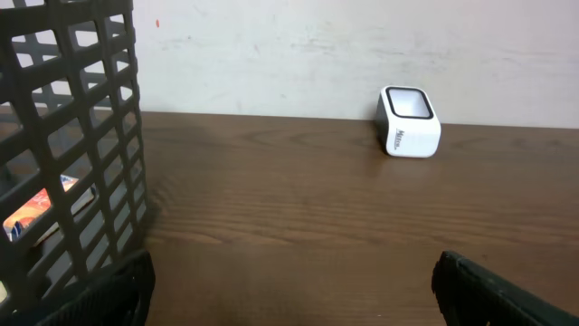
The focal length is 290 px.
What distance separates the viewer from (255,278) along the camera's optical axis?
280 millimetres

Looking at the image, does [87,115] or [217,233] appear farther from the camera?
[217,233]

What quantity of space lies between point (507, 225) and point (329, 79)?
0.373 metres

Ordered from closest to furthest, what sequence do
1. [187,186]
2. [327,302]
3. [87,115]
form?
[87,115] < [327,302] < [187,186]

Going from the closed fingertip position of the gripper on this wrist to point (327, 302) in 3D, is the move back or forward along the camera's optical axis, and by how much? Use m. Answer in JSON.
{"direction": "forward", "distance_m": 0.169}

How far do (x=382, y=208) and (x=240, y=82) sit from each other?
356 millimetres

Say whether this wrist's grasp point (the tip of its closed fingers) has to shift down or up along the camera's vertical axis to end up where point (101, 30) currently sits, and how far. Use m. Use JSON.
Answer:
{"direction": "up", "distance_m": 0.121}

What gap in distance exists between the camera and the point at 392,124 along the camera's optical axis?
0.469 meters

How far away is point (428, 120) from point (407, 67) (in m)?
0.151

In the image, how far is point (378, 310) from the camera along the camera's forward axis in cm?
26.0

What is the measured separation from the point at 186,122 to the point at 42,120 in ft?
1.368

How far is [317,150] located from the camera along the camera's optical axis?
1.623 ft

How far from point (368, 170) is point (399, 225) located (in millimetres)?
117

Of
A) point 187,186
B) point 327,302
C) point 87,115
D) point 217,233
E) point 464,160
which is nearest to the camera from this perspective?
point 87,115

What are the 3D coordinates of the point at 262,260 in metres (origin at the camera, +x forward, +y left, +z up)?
(0.298, 0.030, -0.098)

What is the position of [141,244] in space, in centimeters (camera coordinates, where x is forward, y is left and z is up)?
(30.5, 15.7, -8.4)

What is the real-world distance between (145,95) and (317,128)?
0.341 m

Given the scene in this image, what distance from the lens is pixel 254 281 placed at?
0.910ft

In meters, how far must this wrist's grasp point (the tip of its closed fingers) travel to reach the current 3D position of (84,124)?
0.167

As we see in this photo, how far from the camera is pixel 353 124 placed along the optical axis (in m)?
0.597

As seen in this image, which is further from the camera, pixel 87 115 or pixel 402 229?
pixel 402 229

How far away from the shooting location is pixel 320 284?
279 millimetres

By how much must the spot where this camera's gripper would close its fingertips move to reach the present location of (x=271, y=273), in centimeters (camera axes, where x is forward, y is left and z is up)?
(19.1, 1.9, -7.3)

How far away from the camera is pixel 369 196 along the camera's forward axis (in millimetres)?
400

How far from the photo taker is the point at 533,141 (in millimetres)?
589

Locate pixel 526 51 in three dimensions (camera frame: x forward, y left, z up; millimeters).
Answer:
(565, -457, 219)

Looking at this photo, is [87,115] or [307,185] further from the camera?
[307,185]
